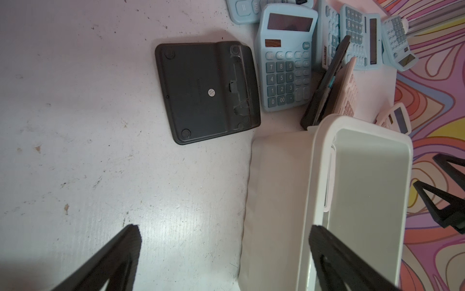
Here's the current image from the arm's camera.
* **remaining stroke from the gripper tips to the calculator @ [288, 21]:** 245 millimeters.
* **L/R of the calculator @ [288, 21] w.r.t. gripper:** Right.
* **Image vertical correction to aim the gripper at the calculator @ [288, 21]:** Up.
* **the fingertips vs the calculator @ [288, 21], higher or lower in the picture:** Lower.
